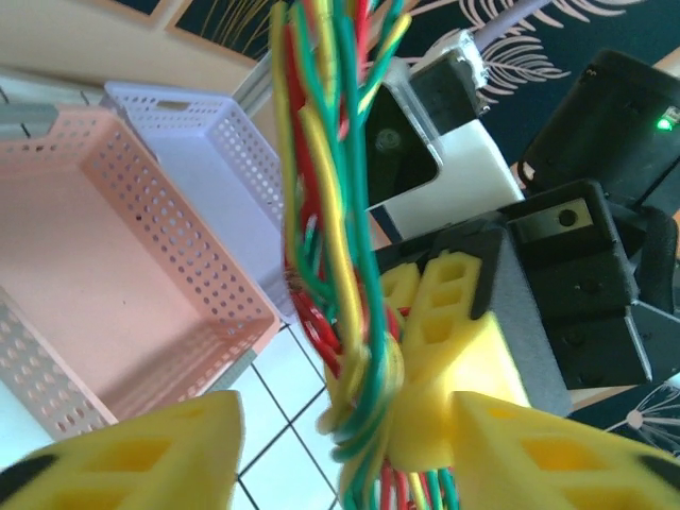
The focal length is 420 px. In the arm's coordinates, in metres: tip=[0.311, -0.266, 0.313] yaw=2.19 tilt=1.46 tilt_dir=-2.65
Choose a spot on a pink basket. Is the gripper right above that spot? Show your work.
Pink basket: pixel (131, 310)
Going straight down, the gripper lands at: (344, 410)
Gap right in the picture ~ 0.004 m
Gap up in the picture ~ 0.249 m
Picture right, in the arm's axes = (cos(yaw), sin(yaw)) = (cos(2.19), sin(2.19)) = (-0.580, 0.814)
Picture up, in the arm's axes = (-sin(yaw), cos(yaw)) = (-0.814, -0.580)
Move = gap right * picture right + gap up * picture up = 0.004 * (-0.580, 0.814) + 0.249 * (-0.814, -0.580) = (-0.205, -0.141) m
Goal = tip + move = (0.311, -0.266) + (-0.205, -0.141) = (0.106, -0.407) m
Distance to move = sqrt((-0.205)**2 + (-0.141)**2) = 0.249 m
Lined up (within 0.02 m)? 0.249 >= 0.02, so no
